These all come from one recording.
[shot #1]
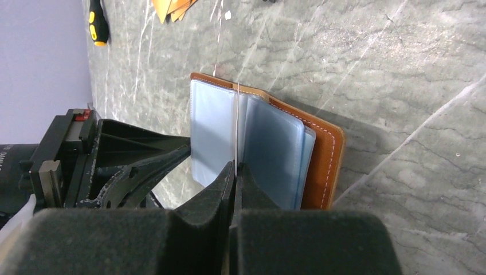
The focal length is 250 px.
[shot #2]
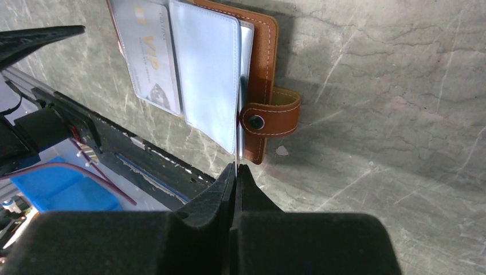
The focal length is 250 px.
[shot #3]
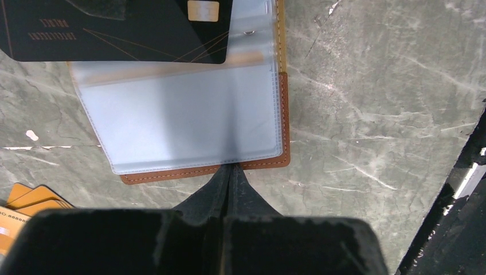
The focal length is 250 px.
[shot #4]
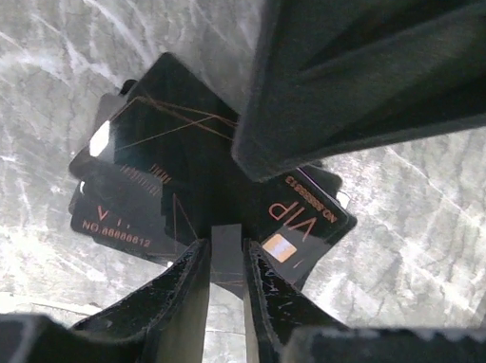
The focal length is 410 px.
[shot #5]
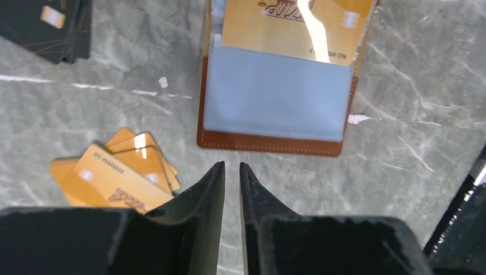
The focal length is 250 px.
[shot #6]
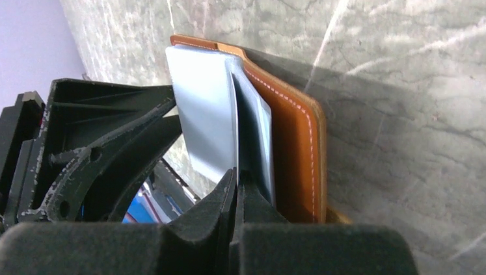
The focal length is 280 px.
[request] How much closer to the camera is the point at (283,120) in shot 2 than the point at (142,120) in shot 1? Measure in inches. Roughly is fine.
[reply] 8 inches
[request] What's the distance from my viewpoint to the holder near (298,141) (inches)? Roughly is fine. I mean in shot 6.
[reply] about 4 inches
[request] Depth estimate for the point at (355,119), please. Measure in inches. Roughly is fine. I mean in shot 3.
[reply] about 5 inches
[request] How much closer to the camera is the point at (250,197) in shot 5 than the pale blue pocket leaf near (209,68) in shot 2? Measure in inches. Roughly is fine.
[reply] 3 inches
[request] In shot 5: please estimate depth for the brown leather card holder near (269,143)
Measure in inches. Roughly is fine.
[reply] about 7 inches
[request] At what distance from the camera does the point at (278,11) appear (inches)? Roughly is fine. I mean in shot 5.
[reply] about 6 inches
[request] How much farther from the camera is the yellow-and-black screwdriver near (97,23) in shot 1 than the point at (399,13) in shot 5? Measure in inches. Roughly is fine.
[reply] 9 inches
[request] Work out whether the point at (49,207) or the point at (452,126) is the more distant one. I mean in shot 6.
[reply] the point at (49,207)
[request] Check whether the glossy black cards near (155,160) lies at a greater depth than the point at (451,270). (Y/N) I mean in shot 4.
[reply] N
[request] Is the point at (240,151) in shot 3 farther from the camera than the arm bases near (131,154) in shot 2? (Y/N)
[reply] N
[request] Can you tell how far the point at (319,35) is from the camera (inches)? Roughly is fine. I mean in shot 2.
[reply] about 5 inches
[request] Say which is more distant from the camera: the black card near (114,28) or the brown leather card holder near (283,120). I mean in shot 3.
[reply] the brown leather card holder
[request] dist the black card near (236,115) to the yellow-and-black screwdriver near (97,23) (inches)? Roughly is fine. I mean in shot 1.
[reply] about 14 inches
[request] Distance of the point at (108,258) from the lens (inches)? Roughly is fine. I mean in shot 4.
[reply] about 6 inches
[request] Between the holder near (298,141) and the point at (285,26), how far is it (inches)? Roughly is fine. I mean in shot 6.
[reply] about 2 inches
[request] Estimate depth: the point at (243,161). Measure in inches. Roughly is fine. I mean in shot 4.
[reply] about 5 inches
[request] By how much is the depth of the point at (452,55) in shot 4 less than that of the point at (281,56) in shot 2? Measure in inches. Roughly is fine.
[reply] 2 inches
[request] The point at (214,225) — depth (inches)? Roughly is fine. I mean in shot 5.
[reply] about 4 inches
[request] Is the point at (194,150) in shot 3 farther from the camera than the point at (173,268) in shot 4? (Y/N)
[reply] Y
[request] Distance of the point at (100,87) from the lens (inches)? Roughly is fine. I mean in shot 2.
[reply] about 12 inches
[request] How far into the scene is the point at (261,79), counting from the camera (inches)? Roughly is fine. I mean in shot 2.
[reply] about 6 inches
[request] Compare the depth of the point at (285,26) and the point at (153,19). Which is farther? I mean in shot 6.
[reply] the point at (153,19)
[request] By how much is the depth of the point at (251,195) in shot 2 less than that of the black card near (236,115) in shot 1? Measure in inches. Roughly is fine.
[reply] 3 inches
